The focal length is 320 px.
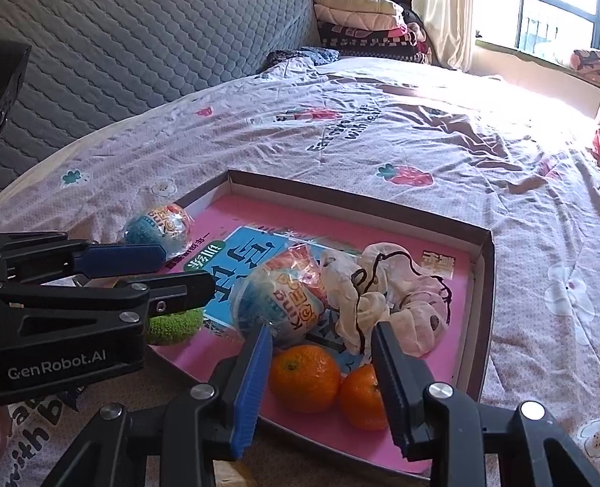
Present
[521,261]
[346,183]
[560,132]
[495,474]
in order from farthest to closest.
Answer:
1. [560,132]
2. [346,183]
3. [521,261]
4. [495,474]

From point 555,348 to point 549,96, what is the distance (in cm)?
279.7

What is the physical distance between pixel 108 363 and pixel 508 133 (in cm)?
71.4

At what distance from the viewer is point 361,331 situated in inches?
6.13

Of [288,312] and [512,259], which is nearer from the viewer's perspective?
[288,312]

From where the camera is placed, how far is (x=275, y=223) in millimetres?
325

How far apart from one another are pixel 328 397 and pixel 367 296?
0.06m

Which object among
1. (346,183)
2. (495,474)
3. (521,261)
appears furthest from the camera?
(346,183)

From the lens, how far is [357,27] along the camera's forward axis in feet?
4.90

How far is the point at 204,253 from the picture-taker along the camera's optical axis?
0.958ft

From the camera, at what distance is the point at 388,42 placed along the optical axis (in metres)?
1.50

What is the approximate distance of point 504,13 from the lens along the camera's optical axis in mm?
1992

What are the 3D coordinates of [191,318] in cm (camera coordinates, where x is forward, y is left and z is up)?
(19.6, 7.2, -4.9)

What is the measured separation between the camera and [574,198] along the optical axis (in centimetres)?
34.1

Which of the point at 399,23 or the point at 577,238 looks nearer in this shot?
the point at 577,238

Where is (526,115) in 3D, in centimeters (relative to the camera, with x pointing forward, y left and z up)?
(63.7, -59.9, 35.1)

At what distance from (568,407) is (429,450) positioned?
179 mm

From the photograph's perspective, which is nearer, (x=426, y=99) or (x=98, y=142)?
(x=98, y=142)

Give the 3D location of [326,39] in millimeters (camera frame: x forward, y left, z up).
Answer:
(1612, -138, 1228)

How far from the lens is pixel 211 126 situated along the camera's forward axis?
21.92 inches

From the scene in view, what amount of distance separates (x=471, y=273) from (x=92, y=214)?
1.390 feet

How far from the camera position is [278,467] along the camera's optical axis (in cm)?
14.1

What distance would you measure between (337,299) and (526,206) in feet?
1.08
